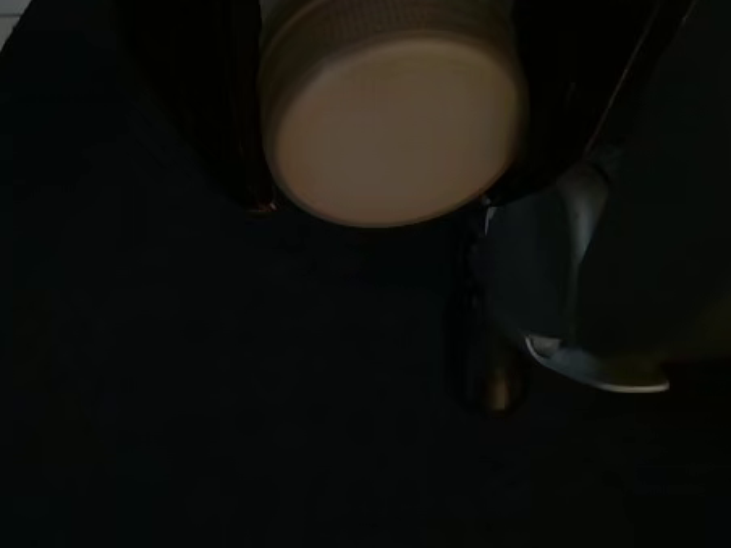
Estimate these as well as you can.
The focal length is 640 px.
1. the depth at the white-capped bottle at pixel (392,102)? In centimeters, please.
7.5
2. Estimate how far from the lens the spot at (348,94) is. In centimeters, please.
7.4
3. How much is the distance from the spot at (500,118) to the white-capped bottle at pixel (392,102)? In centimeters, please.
1.4
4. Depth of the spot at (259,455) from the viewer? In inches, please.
22.4
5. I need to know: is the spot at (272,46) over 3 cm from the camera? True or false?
True.
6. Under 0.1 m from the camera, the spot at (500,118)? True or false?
True.
